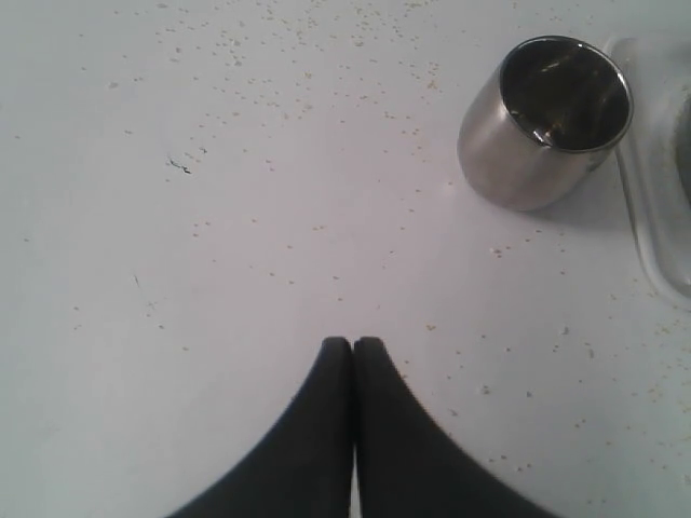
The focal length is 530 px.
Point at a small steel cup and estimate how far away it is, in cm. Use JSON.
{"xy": [553, 110], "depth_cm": 29.4}
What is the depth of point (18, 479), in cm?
23.6
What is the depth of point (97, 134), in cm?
30.3
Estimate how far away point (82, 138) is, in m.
0.301
